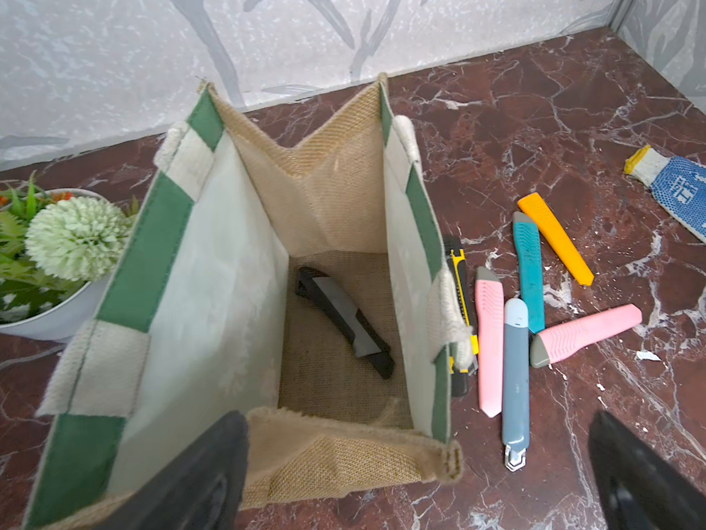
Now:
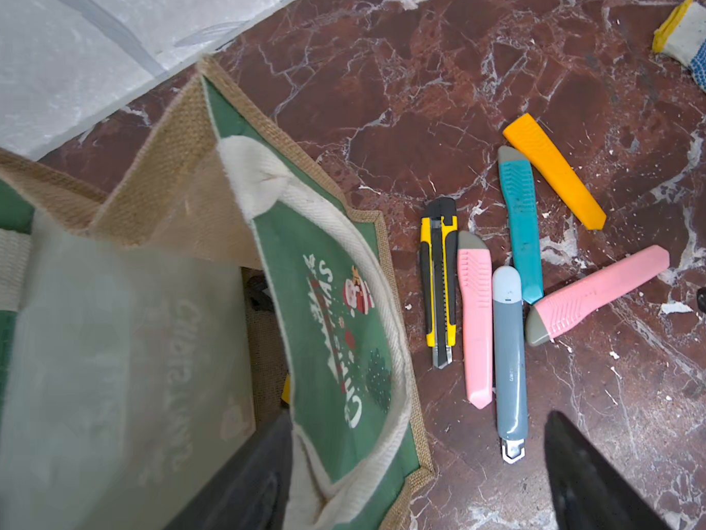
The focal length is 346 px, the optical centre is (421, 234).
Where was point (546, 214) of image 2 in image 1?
[547, 268]
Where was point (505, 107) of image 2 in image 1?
[518, 186]
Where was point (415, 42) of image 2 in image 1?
[454, 130]
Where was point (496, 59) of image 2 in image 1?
[514, 154]
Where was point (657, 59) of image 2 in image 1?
[627, 178]
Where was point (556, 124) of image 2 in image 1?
[556, 205]
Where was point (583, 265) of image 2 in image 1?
[575, 311]
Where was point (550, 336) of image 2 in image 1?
[550, 361]
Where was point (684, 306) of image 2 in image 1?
[654, 356]
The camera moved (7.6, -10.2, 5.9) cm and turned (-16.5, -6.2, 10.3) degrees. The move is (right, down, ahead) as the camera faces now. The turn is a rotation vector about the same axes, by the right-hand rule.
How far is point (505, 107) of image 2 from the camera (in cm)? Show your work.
In image 1: (518, 186)
Lens distortion: small, but non-square pixels can throw off triangulation
Estimated depth ≈ 40.3 cm
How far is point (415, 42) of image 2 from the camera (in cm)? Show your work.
In image 1: (454, 130)
Lens distortion: small, but non-square pixels can throw off triangulation
Estimated depth ≈ 43.6 cm
